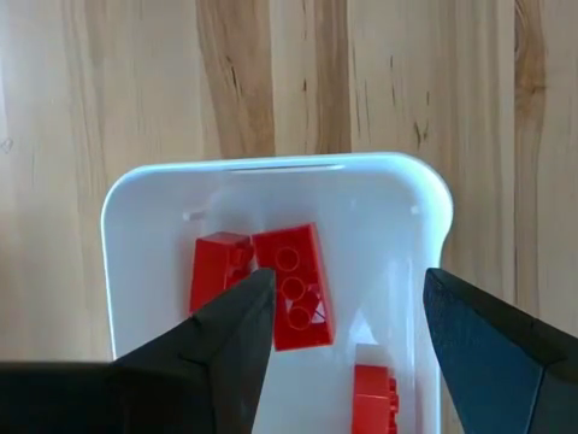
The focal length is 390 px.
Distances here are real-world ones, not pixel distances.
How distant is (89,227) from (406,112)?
211 mm

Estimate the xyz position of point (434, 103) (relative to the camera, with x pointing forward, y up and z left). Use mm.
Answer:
(212, 64, -81)

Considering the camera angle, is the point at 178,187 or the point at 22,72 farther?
the point at 22,72

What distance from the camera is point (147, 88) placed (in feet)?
0.808

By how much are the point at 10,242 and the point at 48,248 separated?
2.9cm

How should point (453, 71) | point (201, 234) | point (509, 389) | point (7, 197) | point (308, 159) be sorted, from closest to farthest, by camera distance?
point (509, 389) < point (308, 159) < point (453, 71) < point (201, 234) < point (7, 197)

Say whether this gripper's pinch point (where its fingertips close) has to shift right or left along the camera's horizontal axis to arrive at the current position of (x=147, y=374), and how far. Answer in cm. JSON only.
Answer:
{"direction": "left", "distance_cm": 3.3}

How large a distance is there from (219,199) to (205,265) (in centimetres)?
4.7

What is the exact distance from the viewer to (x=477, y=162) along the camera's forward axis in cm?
21.0

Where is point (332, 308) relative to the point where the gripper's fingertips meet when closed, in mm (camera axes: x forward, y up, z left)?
(120, -34, -7)

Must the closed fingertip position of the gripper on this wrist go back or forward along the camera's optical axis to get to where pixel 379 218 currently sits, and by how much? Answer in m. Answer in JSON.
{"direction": "forward", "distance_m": 0.112}

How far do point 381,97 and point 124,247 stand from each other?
15.4cm

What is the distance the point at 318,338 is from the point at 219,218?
92 mm

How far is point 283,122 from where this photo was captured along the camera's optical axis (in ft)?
0.756

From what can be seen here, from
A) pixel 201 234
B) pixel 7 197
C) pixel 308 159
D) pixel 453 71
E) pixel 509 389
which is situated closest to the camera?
pixel 509 389

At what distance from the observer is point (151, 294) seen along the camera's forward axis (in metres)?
0.195

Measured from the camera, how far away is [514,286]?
211mm

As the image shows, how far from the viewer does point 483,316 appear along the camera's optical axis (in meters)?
0.074

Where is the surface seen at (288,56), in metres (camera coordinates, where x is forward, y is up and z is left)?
(0.227, 0.093, 0.000)

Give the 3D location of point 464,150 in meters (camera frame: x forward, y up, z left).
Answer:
(0.211, 0.037, -0.098)

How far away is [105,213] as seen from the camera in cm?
16.4

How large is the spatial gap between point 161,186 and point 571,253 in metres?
0.219

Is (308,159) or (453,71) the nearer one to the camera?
(308,159)

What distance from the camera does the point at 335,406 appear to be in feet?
0.771

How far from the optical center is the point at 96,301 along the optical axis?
266 millimetres

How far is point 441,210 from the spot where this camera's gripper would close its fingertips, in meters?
0.066

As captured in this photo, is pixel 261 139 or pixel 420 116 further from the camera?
pixel 261 139
